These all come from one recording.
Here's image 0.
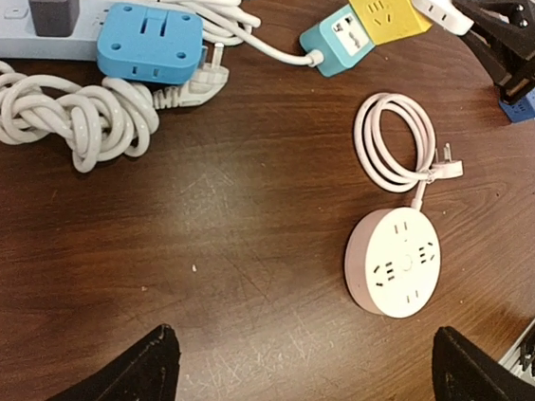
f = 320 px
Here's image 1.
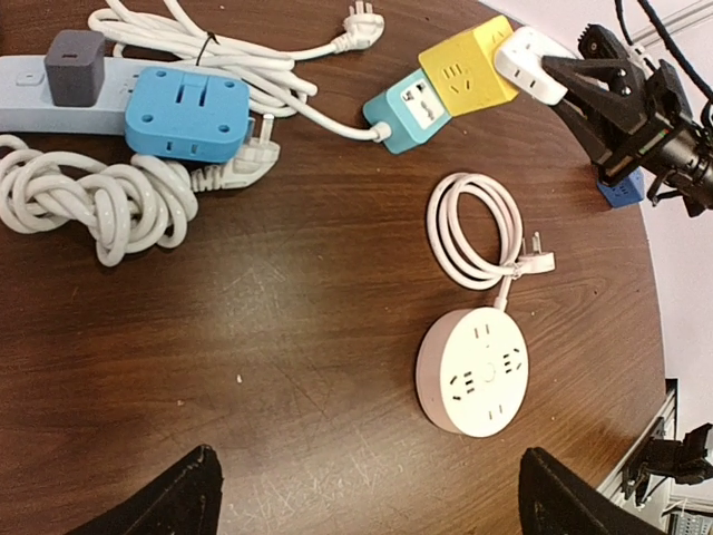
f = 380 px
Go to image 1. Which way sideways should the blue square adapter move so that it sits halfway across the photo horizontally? right
